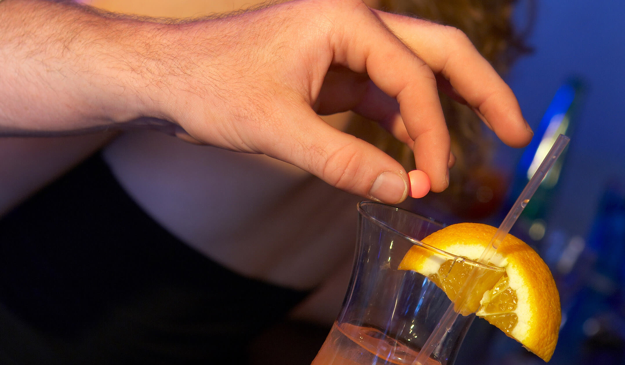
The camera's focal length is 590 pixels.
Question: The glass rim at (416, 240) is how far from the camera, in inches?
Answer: 10.3 inches

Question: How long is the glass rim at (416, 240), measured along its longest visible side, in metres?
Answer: 0.073 metres

